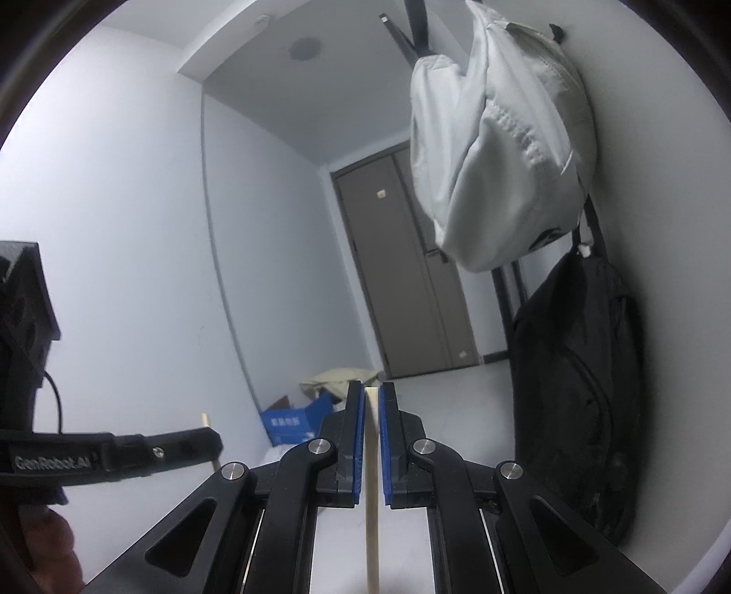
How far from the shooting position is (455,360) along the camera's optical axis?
234.0cm

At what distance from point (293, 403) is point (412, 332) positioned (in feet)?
4.200

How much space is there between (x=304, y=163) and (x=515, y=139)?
8.484ft

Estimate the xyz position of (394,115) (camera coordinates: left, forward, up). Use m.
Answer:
(-0.207, 2.069, 1.823)

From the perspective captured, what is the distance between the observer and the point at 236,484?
0.199 ft

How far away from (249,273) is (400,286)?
1347 millimetres

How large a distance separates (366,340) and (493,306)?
114.5cm

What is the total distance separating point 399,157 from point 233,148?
1.426 meters

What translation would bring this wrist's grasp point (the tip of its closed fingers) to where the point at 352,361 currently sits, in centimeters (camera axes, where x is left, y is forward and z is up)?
(15.2, 212.0, -32.3)

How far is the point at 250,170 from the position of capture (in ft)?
5.174

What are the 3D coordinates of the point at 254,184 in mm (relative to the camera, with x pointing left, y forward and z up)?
(775, 1593, 872)

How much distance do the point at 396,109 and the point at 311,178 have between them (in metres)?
1.009

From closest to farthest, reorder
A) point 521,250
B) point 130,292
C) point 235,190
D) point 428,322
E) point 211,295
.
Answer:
point 521,250, point 130,292, point 211,295, point 235,190, point 428,322

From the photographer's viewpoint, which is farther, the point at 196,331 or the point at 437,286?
the point at 437,286

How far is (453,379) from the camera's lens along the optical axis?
6.961ft

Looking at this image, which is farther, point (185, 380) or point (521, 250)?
point (185, 380)

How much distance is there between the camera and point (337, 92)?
1.677 metres

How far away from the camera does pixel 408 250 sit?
233.6cm

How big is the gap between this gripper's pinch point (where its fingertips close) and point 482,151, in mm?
148

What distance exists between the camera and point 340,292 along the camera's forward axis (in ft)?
7.573

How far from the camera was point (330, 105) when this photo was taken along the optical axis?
5.926ft

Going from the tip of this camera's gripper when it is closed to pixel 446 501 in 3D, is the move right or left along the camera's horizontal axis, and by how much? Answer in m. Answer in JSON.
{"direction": "right", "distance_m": 0.019}

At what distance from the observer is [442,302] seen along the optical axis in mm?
2299

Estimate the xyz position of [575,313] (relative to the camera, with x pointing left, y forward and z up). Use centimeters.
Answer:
(-19.1, 21.4, 0.4)

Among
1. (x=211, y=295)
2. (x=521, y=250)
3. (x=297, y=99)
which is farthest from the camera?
(x=297, y=99)

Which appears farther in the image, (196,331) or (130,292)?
(196,331)

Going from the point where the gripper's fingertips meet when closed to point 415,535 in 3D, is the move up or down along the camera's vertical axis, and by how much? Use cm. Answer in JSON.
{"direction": "down", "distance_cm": 69.0}
